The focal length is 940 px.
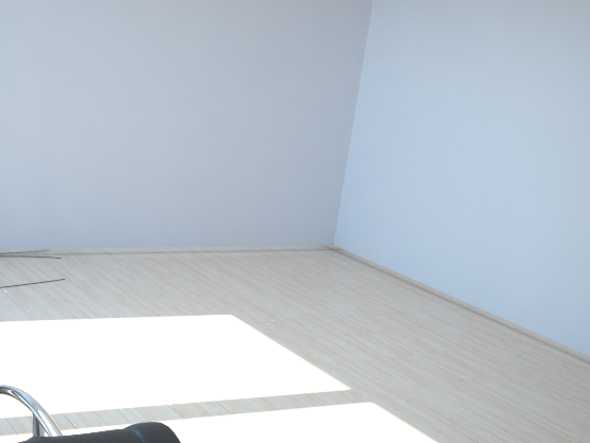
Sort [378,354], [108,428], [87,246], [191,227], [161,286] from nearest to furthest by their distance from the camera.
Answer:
[108,428], [378,354], [161,286], [87,246], [191,227]

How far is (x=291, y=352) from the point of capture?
5300 millimetres

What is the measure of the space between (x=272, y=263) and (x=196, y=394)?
2858 mm

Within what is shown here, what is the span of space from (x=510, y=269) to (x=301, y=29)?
8.07 feet

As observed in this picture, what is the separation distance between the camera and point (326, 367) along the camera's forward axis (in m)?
5.15

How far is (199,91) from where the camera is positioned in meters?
6.96

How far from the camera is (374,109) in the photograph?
7651mm

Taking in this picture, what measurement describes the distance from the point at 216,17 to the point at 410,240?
222 centimetres

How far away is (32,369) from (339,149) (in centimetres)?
396

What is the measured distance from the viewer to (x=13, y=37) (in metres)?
6.09

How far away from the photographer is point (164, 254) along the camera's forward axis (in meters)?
7.05

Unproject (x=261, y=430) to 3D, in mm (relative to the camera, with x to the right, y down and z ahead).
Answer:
(-153, 944, 4189)

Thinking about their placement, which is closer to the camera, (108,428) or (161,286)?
(108,428)

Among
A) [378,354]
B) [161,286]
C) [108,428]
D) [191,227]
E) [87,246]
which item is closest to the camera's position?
[108,428]

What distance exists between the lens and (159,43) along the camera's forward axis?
669 cm

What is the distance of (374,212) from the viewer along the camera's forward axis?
301 inches

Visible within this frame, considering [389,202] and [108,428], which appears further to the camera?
[389,202]

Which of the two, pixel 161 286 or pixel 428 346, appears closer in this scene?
pixel 428 346

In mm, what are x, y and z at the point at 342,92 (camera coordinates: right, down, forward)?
(386, -1042, 7722)

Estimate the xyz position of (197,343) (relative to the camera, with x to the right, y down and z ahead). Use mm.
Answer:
(-544, 683, 5204)

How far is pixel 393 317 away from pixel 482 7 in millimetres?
2273

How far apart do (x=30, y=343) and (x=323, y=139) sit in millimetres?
3566

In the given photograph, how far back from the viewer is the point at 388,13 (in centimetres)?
752
